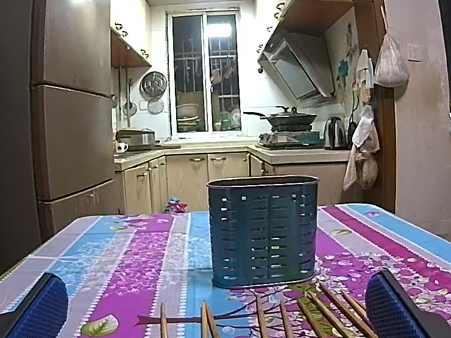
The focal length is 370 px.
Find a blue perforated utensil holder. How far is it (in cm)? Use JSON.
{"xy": [260, 219], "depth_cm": 46.8}
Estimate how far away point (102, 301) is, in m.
0.443
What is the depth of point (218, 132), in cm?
396.2
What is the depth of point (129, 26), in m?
2.780
